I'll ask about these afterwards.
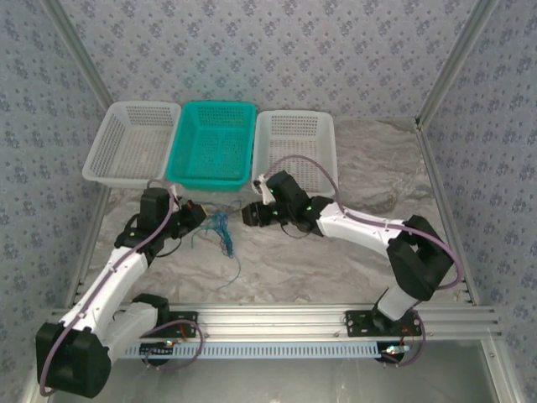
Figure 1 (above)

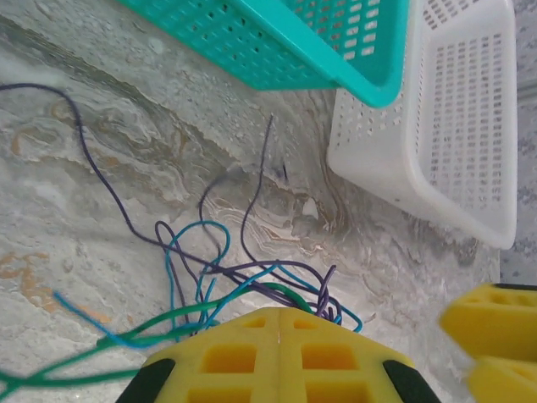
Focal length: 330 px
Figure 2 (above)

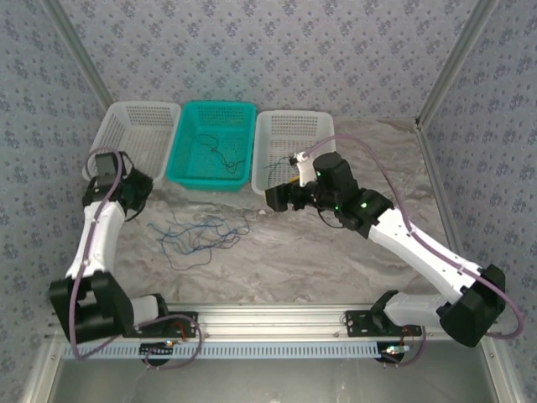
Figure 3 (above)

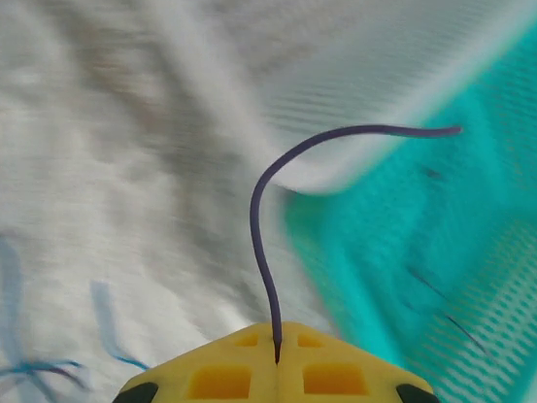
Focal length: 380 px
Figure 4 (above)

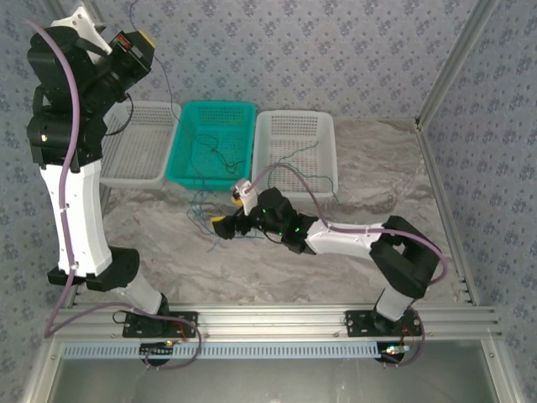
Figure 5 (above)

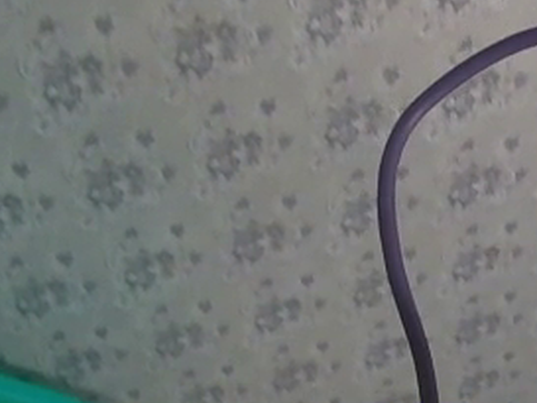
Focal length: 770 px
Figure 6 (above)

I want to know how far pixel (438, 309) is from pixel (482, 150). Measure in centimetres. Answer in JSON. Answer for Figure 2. {"answer_cm": 22.6}
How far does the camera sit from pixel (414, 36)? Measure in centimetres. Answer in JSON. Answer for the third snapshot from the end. {"answer_cm": 28.6}
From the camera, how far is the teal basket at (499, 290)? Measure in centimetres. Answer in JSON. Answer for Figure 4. {"answer_cm": 37.8}
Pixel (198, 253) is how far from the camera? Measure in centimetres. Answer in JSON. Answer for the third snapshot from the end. {"answer_cm": 25.7}
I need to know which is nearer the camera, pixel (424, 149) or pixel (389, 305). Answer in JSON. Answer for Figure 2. {"answer": "pixel (389, 305)"}
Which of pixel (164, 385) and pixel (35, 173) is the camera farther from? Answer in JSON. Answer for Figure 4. {"answer": "pixel (35, 173)"}
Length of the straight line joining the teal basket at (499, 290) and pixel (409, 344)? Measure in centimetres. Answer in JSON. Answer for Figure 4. {"answer_cm": 10.8}
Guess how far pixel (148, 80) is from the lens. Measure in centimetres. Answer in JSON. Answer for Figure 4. {"answer_cm": 23.3}
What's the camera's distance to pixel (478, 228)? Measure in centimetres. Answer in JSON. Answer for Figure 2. {"answer_cm": 29.1}
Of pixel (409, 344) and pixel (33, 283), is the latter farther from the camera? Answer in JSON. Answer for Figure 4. {"answer": false}
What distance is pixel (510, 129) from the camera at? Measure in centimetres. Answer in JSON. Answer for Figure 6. {"answer_cm": 55.4}
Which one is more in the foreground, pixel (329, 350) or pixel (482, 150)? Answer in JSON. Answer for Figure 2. {"answer": "pixel (329, 350)"}
